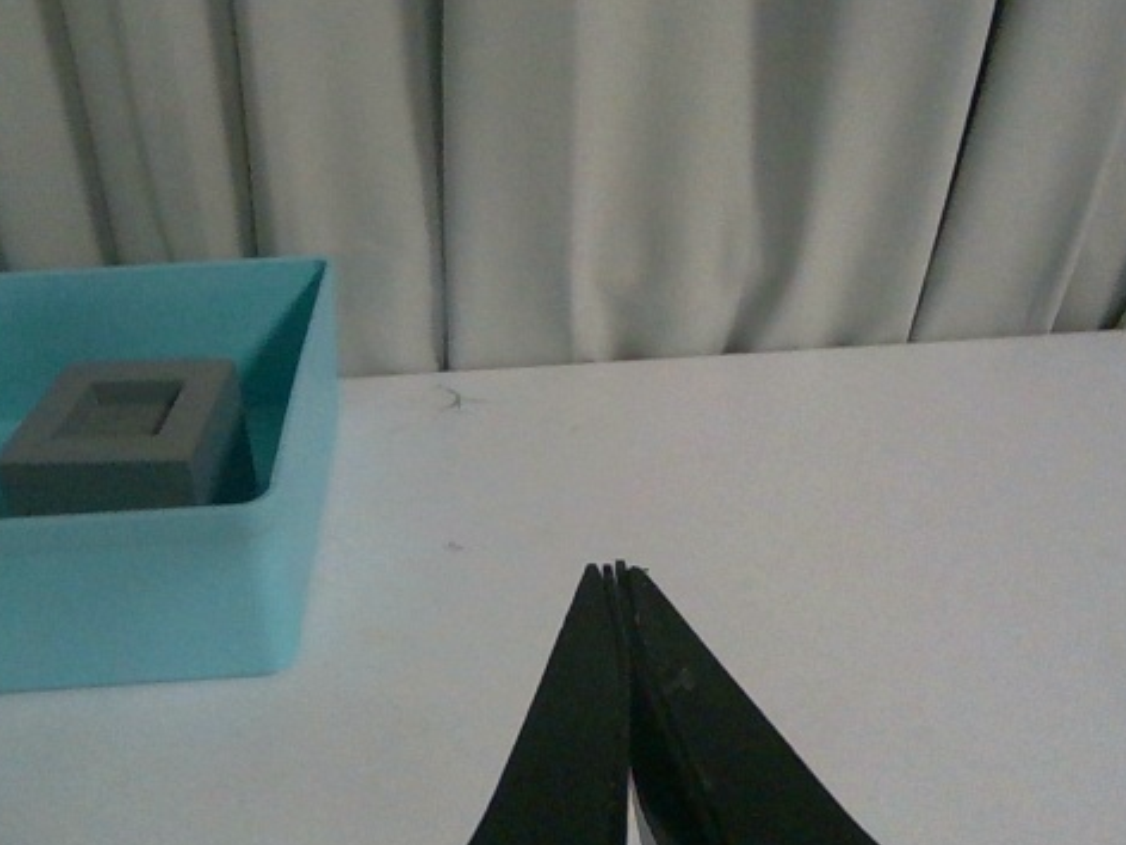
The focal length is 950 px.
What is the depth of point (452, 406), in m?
0.618
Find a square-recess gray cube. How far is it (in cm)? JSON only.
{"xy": [125, 435], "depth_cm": 45.5}
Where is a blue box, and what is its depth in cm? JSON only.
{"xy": [182, 590], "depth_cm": 38.8}
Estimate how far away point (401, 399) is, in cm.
62.5
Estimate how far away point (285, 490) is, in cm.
38.8
